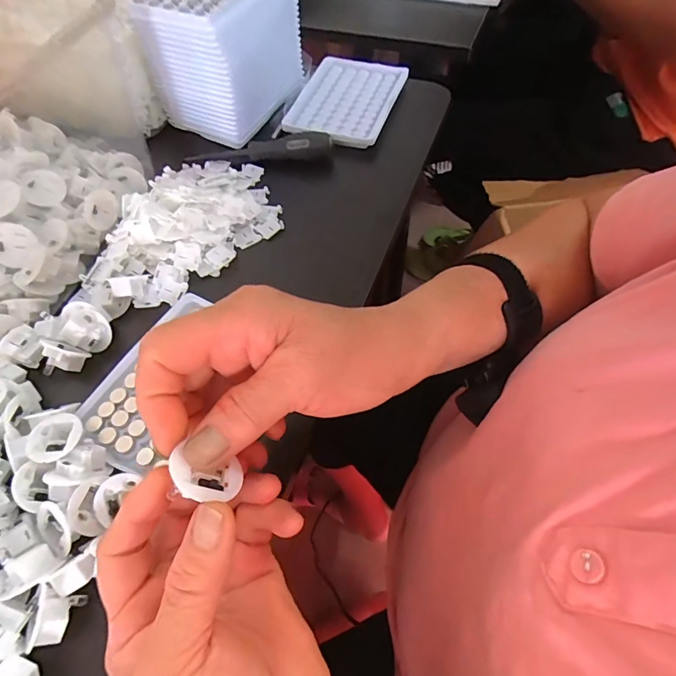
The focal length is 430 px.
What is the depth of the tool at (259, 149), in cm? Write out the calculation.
Edges: (184, 159), (332, 152)
Physical size across the line of sight ≈ 14.3 cm
Size in pixels = √((332 - 184)² + (159 - 152)²) = 148 px
Depth = focal length · physical size / size in pixels = 430 · 14.3 / 148 = 41.5 cm
